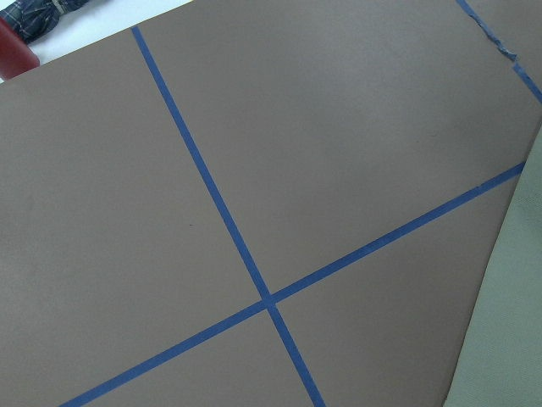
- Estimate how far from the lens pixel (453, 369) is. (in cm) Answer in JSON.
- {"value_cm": 38.6}
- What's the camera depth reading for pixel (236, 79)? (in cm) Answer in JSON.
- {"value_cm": 49.5}
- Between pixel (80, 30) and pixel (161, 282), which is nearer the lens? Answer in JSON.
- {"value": "pixel (161, 282)"}
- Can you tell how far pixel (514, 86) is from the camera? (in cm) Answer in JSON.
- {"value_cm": 47.8}
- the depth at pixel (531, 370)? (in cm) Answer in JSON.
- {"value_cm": 38.2}
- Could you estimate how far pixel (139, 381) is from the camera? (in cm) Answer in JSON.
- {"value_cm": 39.2}
